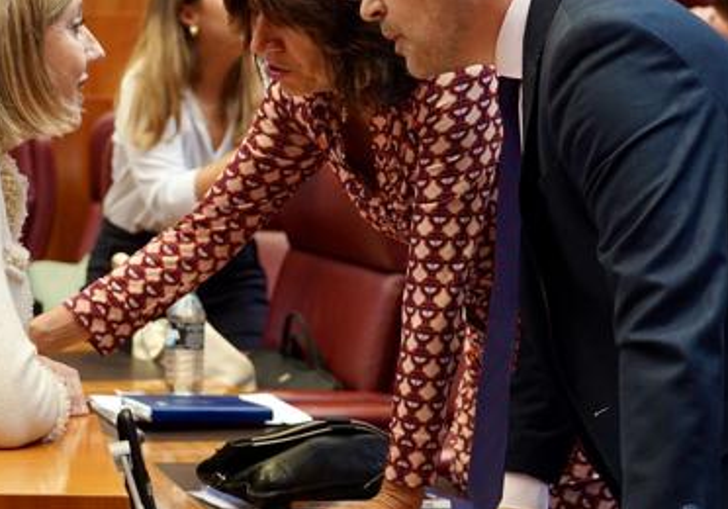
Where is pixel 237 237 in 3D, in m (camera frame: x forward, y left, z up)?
(2.17, 0.16, 0.02)

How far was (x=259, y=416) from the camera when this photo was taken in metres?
2.30

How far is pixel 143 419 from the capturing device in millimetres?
2278

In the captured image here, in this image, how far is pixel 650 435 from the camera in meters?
1.19

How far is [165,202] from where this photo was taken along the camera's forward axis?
3.57m

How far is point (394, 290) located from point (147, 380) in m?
0.52

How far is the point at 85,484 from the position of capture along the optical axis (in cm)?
135

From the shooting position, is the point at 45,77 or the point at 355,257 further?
the point at 355,257

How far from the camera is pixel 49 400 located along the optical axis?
150 centimetres

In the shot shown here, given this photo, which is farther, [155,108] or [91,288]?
[155,108]

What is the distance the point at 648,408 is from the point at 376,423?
1.51m

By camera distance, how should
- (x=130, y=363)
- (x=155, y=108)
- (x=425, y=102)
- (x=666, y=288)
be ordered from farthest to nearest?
(x=155, y=108)
(x=130, y=363)
(x=425, y=102)
(x=666, y=288)

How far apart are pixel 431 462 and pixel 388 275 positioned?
1262 millimetres

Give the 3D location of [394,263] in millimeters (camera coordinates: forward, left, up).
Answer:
(3047, -55, -16)

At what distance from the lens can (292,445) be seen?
6.25 ft

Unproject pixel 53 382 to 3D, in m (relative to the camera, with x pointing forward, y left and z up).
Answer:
(1.53, 0.29, -0.12)

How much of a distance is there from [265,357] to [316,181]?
359mm

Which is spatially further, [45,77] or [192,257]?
[192,257]

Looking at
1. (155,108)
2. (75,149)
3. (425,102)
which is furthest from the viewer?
(75,149)

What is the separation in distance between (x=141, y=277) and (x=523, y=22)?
0.88 m

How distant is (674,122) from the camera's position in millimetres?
1235

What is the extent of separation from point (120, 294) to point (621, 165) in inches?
41.0

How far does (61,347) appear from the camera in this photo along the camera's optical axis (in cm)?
216
